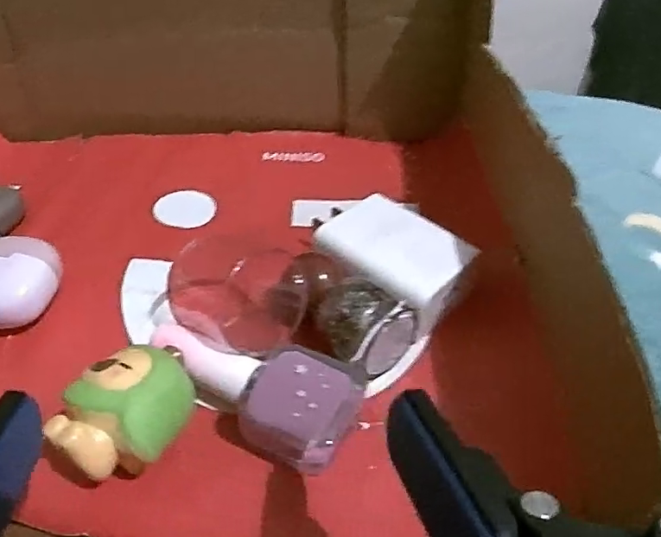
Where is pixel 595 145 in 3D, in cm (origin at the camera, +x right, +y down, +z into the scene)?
(20.3, -8.7, 35.5)

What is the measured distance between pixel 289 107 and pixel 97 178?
0.405 ft

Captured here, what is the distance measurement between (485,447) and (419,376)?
0.129 feet

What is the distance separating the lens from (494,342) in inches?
7.75

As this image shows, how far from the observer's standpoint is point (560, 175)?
0.543 feet

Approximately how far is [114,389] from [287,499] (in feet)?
0.215

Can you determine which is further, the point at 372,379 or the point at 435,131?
the point at 435,131

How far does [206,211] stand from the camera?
0.873ft

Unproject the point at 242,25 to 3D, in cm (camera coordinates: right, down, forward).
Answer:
(-4.5, -13.8, 27.6)

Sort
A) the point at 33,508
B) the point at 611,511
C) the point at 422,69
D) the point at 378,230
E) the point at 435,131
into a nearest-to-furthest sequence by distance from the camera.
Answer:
the point at 611,511 < the point at 33,508 < the point at 378,230 < the point at 422,69 < the point at 435,131

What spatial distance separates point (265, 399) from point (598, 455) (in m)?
0.104

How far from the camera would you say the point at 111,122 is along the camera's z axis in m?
0.315

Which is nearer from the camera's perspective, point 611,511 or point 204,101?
point 611,511

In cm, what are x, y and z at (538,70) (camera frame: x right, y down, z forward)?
(58.5, -51.5, 128.7)

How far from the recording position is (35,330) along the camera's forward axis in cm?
19.8

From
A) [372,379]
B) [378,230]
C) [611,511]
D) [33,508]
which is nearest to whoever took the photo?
[611,511]

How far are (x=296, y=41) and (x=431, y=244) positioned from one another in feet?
0.487

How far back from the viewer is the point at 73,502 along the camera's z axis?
14.7 centimetres

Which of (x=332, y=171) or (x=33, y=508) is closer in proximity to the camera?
(x=33, y=508)

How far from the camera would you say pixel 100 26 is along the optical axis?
0.272 metres

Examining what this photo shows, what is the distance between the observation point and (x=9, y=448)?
0.082 m

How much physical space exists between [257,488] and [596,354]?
0.367ft

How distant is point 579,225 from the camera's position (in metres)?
0.152
